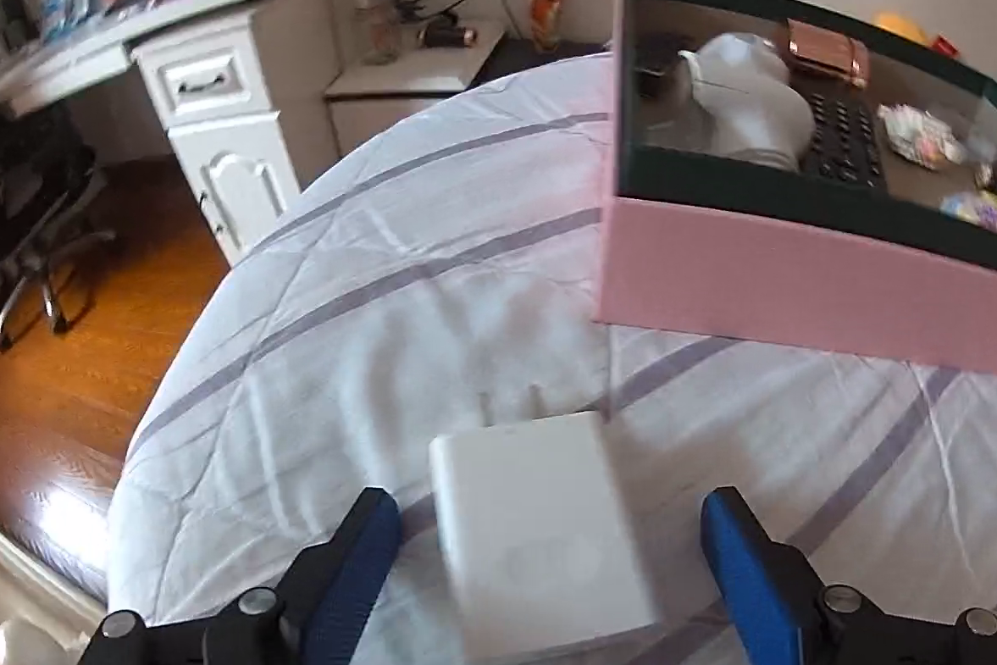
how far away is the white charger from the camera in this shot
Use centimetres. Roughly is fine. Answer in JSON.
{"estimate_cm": 10}
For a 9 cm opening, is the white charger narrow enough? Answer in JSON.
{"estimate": true}
